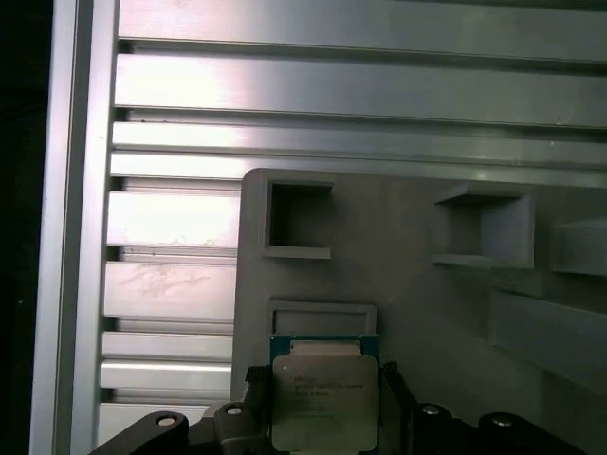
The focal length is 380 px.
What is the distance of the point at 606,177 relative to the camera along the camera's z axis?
22.1 cm

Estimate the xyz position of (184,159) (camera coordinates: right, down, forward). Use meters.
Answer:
(-0.067, -0.041, 0.216)

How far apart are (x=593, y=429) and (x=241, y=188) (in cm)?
24.1

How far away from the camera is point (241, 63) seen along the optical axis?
21.7 cm

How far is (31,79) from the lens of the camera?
1036 millimetres

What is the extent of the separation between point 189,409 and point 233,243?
96mm

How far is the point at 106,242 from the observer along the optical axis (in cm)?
21.3

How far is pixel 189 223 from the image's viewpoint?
0.214 m

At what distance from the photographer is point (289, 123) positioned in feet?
0.718

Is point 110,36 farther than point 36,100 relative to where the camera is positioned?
No

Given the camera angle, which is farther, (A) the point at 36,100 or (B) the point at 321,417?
(A) the point at 36,100

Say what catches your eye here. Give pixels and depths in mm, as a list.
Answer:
- cpu [322, 397]: 148 mm

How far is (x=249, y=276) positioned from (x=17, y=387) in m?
1.192

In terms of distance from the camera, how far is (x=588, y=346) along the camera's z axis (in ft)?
0.463

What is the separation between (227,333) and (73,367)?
8.8cm

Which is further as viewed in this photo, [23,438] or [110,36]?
[23,438]

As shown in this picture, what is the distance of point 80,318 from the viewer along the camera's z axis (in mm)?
210

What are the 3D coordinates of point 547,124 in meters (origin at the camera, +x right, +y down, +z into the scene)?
(0.146, -0.063, 0.221)
